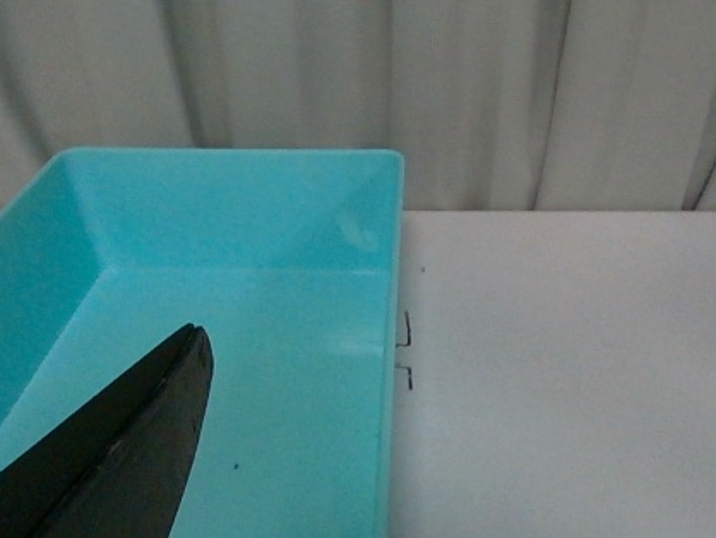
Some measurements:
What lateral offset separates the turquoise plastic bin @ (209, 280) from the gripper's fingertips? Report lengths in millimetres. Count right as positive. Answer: -160
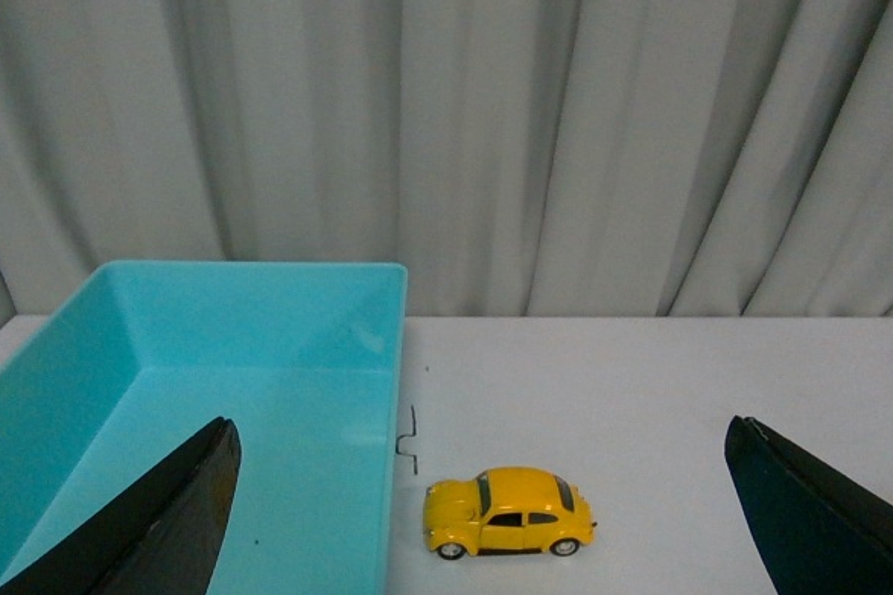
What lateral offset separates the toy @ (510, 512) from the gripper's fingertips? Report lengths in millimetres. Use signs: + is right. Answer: 45
